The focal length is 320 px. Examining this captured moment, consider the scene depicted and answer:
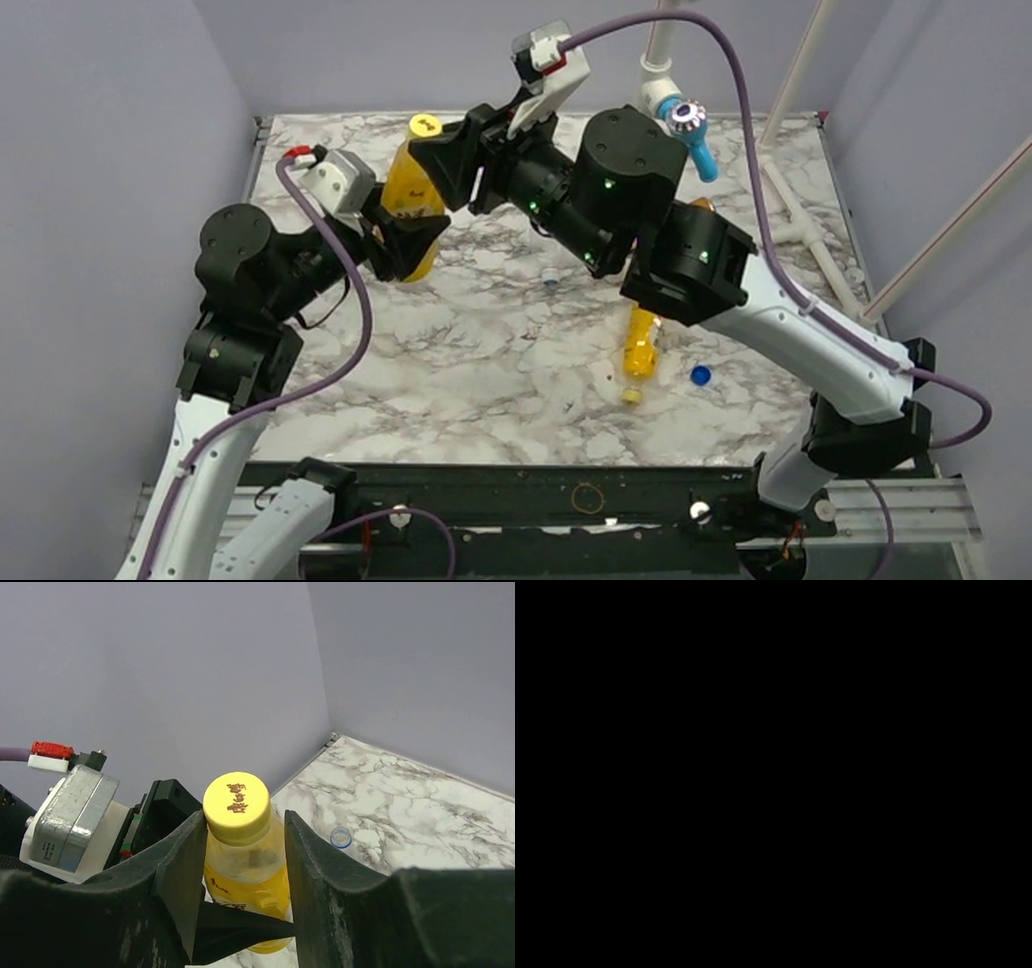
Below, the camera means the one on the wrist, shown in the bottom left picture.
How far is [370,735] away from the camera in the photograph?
879 mm

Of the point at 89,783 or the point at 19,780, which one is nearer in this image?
the point at 89,783

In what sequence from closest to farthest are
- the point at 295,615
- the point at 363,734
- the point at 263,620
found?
the point at 263,620 < the point at 295,615 < the point at 363,734

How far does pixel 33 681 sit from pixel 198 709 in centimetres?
28.2

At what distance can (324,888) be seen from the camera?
6.2 centimetres

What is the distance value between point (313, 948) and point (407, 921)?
4.1 cm

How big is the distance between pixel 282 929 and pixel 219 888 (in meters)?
0.067

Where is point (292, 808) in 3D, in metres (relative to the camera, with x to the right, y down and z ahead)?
(0.083, 0.079, 0.806)

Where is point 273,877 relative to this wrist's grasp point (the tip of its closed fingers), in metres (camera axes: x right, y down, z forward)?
(0.013, 0.037, 0.030)

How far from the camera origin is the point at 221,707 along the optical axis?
0.684 meters

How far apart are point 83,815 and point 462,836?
27.65 inches

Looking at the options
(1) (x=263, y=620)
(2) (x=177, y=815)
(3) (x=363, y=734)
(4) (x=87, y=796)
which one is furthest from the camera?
(3) (x=363, y=734)

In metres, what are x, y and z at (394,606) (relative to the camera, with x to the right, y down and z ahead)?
(0.260, -0.328, 0.602)

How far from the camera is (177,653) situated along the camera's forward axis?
57.4 cm

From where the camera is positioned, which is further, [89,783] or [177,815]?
[177,815]

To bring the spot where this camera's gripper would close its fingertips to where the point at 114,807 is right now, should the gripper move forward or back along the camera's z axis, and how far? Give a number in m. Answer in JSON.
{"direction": "forward", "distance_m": 0.056}

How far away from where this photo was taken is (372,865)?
64.4 centimetres

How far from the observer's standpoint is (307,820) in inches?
30.24

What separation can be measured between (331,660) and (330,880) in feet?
2.700

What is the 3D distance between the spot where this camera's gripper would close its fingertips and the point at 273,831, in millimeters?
16

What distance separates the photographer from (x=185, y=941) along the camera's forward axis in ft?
0.321

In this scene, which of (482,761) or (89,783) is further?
(482,761)

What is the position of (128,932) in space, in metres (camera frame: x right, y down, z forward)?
(-0.025, 0.029, 0.059)

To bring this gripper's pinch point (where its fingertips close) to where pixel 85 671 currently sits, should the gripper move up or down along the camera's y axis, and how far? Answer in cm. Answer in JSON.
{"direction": "up", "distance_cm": 18.5}

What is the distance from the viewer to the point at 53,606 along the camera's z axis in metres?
0.434

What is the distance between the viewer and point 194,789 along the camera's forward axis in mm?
724

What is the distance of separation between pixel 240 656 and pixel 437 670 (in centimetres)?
39.7
